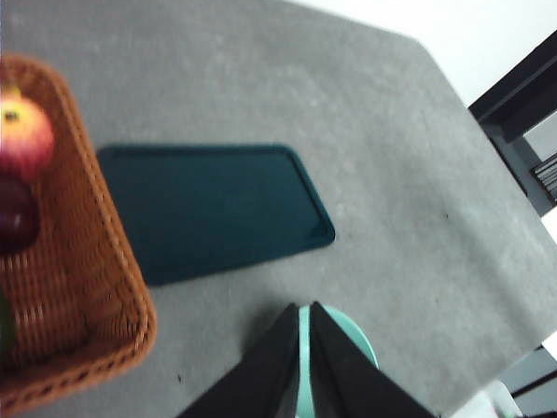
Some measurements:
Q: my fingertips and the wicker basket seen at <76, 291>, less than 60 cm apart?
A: Yes.
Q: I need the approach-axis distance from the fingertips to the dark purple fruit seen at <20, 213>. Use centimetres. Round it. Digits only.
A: 18
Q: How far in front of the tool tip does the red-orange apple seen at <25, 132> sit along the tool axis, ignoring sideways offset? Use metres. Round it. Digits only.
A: 0.22
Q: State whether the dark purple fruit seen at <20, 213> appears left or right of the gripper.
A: left
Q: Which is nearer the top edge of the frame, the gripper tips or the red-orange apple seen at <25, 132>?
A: The red-orange apple seen at <25, 132>.
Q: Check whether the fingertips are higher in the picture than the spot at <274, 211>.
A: No.
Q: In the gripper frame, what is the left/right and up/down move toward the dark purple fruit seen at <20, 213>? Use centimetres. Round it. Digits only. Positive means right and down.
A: [-21, 4]
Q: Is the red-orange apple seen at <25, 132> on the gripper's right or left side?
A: left
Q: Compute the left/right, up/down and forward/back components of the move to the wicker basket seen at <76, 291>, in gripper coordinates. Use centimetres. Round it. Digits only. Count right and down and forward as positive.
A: [-19, 11, 20]
